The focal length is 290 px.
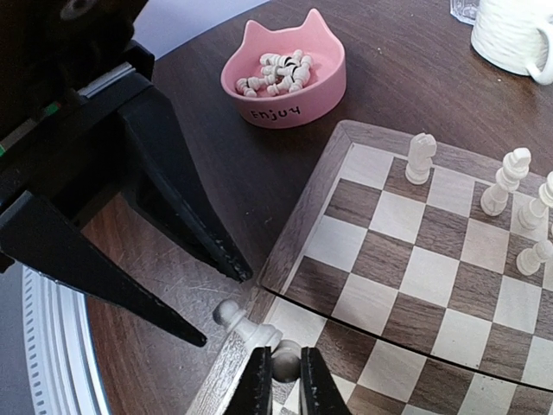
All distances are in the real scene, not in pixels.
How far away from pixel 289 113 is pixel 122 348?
252 millimetres

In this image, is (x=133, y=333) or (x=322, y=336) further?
(x=133, y=333)

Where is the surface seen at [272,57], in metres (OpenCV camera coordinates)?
(-0.009, -0.162, 0.295)

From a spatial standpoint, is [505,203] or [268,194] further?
[268,194]

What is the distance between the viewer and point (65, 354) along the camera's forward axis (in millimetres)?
212

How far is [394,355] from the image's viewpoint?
0.447ft

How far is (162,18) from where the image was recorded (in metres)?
0.406

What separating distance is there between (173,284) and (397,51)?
13.25 inches

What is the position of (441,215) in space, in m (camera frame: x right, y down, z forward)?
(0.102, 0.007, 0.167)

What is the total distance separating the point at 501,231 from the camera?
0.490 ft

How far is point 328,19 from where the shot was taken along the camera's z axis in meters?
0.360

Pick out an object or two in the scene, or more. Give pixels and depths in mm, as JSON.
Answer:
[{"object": "pink bowl", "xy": [314, 95], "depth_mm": 239}]

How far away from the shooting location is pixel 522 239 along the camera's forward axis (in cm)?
14.2

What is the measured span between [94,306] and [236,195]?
176 millimetres

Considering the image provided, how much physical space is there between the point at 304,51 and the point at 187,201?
0.279 m

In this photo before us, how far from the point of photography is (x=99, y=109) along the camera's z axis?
81 mm

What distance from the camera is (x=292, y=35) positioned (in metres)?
0.295

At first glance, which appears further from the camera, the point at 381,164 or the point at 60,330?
the point at 60,330
